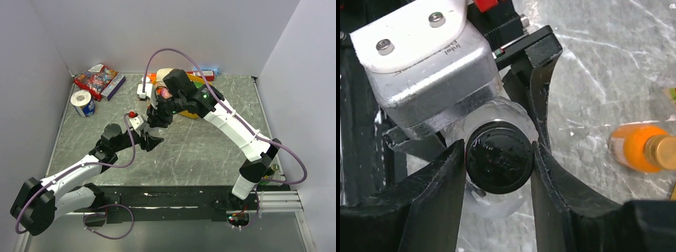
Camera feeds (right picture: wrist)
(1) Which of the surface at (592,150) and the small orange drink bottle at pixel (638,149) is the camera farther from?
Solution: The surface at (592,150)
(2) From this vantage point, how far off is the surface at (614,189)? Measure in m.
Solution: 0.457 m
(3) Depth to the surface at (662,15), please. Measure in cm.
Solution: 45.4 cm
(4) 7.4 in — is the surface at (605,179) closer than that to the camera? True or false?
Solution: False
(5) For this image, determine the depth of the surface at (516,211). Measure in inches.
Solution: 17.9 in
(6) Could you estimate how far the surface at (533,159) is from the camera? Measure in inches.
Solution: 5.2 in
